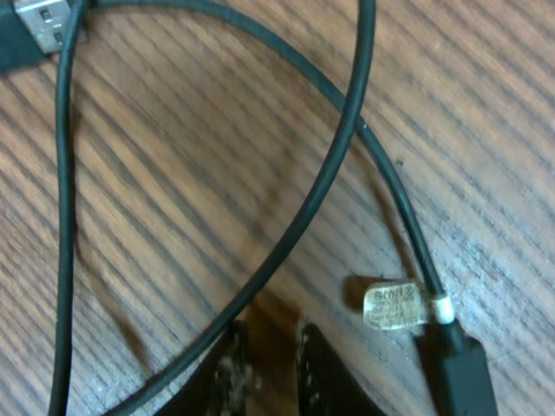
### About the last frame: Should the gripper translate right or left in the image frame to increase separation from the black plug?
left

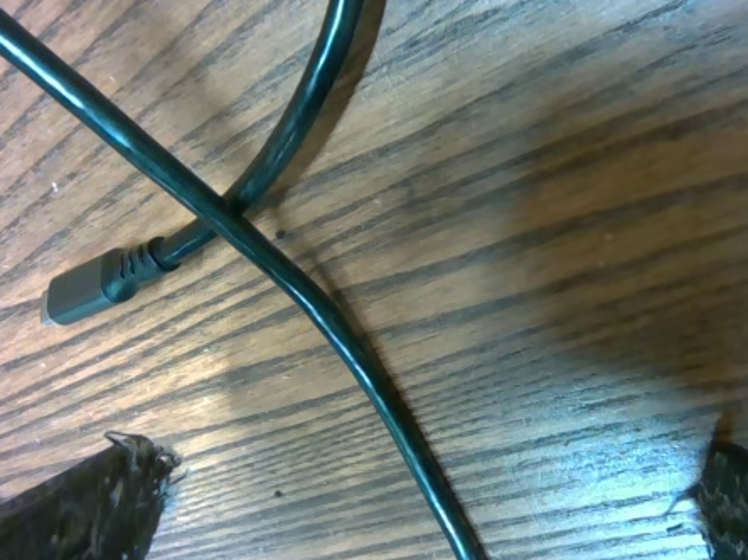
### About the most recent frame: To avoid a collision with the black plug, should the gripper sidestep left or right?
right

